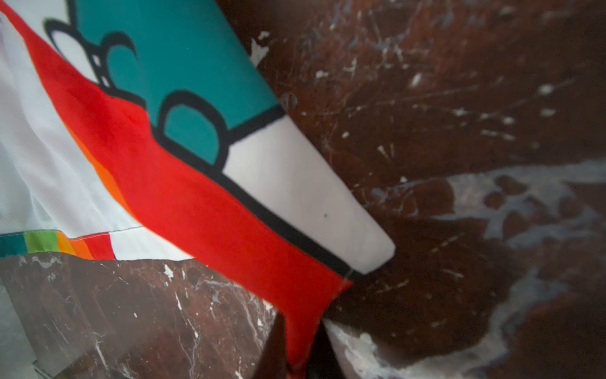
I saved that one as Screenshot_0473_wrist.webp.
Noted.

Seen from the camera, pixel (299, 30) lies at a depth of 7.7 centimetres.
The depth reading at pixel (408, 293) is 8.1 centimetres.
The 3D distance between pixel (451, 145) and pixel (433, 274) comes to 4.2 centimetres.
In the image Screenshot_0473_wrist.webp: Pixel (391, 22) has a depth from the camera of 6.5 centimetres.
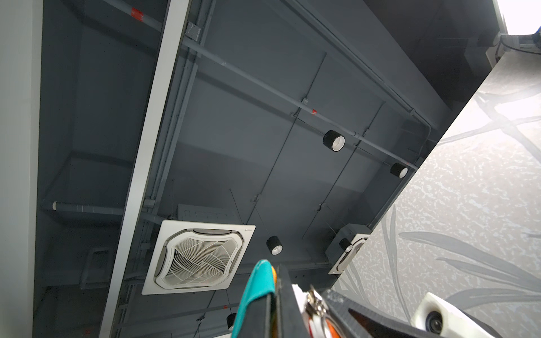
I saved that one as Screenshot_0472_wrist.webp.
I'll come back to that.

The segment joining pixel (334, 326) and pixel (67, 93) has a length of 233.5 centimetres.
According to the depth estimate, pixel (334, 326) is 9.0 centimetres from the camera.
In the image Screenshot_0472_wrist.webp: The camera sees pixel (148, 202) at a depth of 189.7 centimetres.
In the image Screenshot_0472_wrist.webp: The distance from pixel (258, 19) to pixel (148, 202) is 209.7 centimetres.
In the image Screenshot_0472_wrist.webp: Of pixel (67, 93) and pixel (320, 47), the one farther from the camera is pixel (320, 47).
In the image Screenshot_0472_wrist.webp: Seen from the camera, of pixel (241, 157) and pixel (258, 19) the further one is pixel (241, 157).
